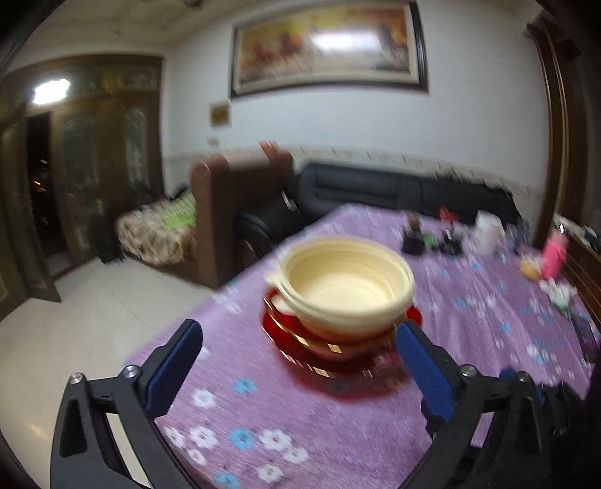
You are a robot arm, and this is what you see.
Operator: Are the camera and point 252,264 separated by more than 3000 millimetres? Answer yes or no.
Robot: No.
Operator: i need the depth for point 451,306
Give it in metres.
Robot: 0.342 metres.
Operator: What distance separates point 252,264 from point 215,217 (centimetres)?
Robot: 41.3 centimetres.
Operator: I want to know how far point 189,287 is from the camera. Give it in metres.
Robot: 1.683 metres.
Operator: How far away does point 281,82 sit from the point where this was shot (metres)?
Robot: 1.758 metres.
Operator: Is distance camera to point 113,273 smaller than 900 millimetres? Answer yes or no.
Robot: No.
